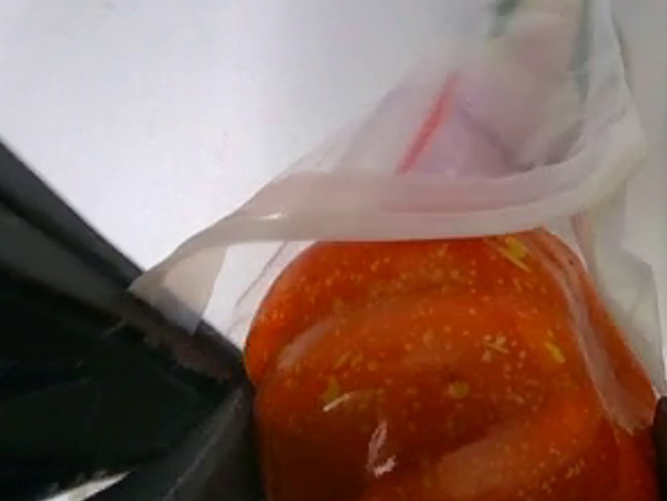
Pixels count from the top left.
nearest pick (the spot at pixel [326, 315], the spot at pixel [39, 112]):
The spot at pixel [326, 315]
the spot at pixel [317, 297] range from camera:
133 millimetres
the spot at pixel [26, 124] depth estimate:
413 millimetres
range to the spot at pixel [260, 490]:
129 millimetres
